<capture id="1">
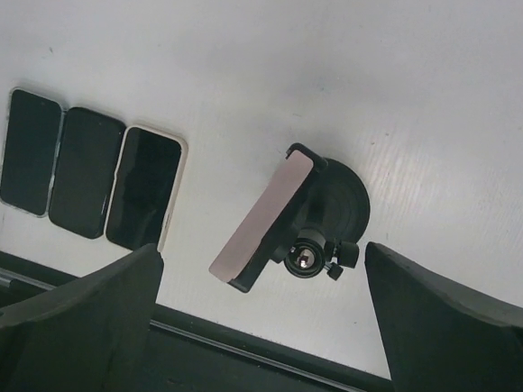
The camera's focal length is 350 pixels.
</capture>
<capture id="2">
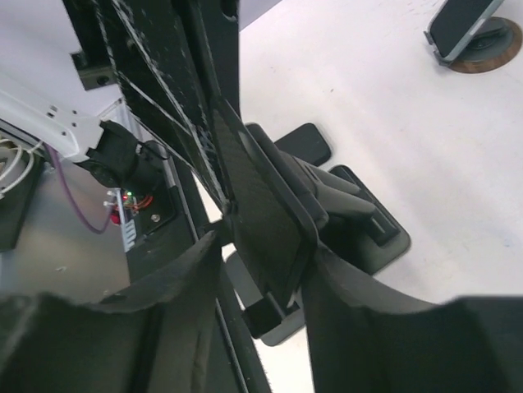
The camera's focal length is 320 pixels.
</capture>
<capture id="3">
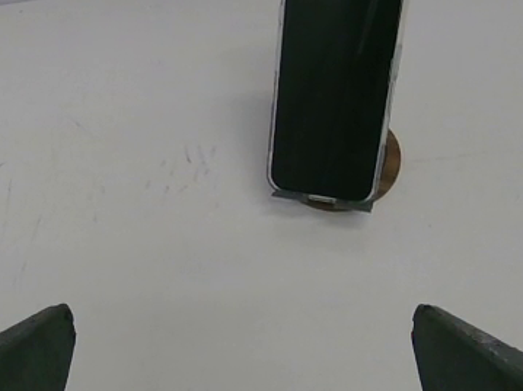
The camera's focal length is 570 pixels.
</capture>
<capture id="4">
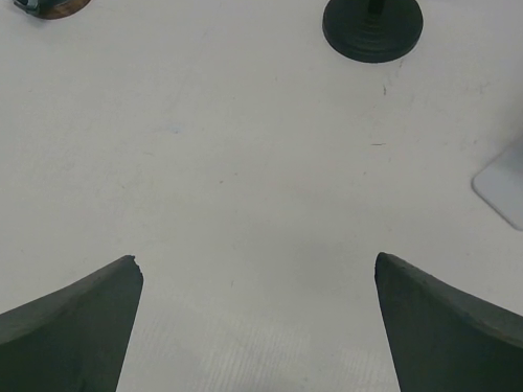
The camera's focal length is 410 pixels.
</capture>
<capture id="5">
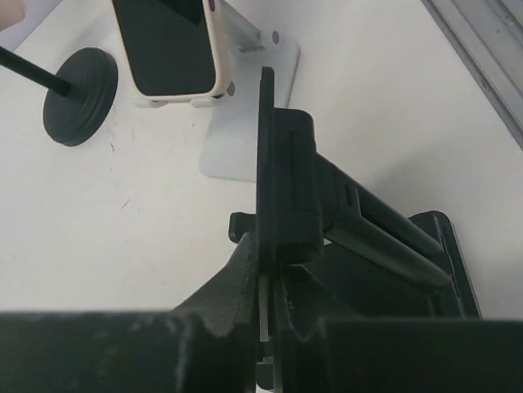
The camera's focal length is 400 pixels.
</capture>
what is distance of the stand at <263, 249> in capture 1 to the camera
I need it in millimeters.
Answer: 179
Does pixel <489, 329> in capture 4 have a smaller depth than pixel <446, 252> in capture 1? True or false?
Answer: True.
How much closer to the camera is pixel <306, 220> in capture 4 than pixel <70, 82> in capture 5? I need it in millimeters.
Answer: 60
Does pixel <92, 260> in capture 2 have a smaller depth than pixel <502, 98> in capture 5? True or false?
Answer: False.
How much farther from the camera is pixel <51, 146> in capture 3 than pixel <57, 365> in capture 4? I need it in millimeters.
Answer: 390
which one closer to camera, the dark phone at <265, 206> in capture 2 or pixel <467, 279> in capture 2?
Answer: dark phone at <265, 206> in capture 2
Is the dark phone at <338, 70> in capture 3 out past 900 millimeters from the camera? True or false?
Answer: False.
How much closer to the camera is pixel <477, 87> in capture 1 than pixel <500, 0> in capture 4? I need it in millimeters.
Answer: 139
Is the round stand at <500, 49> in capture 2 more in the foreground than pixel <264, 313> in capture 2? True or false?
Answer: False.
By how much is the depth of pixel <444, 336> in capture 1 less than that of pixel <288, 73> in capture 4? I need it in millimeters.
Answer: 375
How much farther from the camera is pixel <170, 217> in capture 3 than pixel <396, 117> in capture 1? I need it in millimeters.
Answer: 65
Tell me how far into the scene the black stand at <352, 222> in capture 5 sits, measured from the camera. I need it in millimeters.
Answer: 130
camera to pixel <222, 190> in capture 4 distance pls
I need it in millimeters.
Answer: 399
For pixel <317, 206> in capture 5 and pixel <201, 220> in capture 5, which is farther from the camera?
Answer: pixel <201, 220> in capture 5
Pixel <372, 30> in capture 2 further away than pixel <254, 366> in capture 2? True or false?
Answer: True.
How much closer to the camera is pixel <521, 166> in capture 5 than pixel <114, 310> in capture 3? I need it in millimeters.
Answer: 187
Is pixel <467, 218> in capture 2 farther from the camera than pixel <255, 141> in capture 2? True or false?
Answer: True.
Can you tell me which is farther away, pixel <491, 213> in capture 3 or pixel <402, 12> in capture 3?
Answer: pixel <491, 213> in capture 3
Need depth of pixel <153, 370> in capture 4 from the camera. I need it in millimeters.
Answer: 332
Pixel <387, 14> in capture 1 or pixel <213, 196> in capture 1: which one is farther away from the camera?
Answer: pixel <213, 196> in capture 1
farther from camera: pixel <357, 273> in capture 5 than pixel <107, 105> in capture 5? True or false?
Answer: False.
